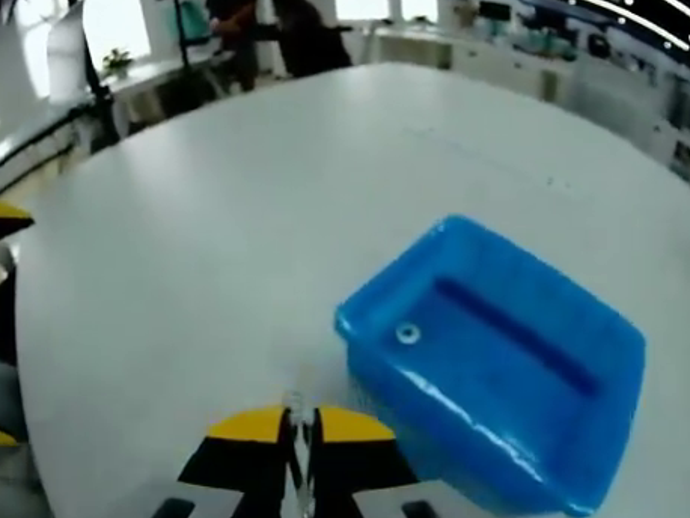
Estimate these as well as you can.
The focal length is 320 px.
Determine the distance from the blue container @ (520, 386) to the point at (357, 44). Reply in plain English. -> The blue container @ (520, 386) and the point at (357, 44) sit about 148.8 inches from each other.
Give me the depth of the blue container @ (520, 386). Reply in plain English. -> The camera sees the blue container @ (520, 386) at a depth of 6.7 inches.
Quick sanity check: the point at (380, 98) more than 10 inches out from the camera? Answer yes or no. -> yes
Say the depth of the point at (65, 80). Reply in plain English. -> The camera sees the point at (65, 80) at a depth of 17.5 inches.
